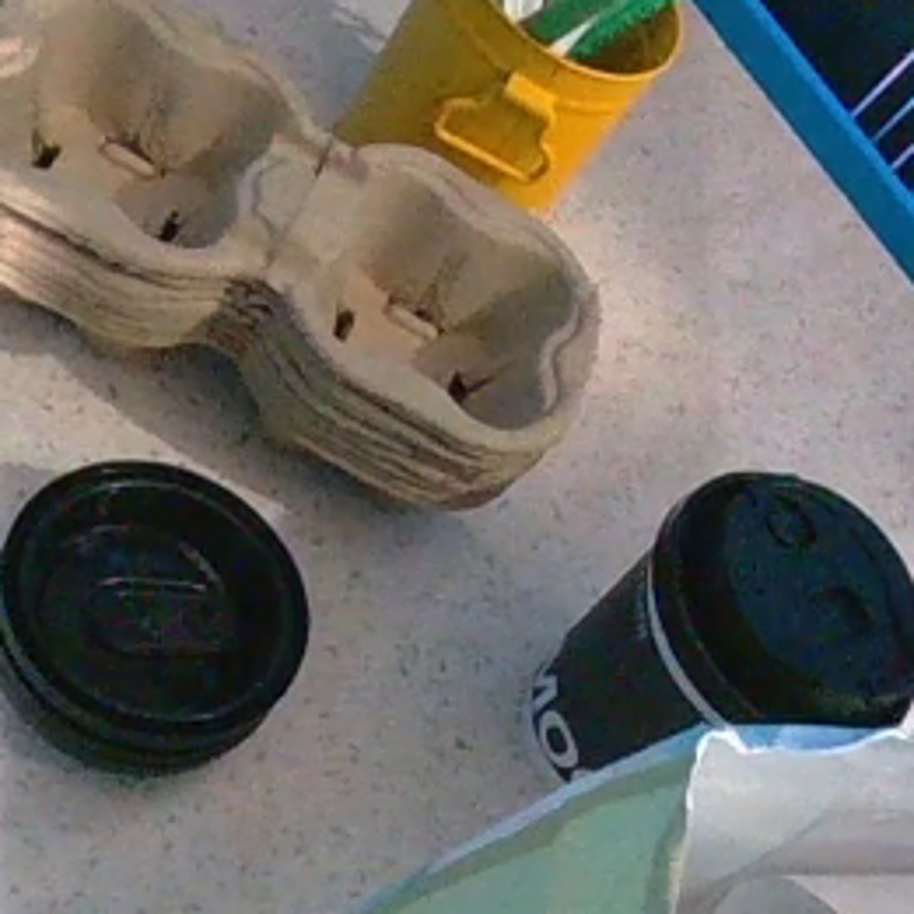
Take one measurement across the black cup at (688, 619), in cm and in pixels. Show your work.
Actual size ≈ 10.5 cm
Opposite edges: (566, 640), (912, 583)
Apparent size = √((912 - 566)² + (640 - 583)²) = 351 px
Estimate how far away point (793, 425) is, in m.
0.601
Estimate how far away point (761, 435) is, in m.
0.588
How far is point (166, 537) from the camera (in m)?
0.416
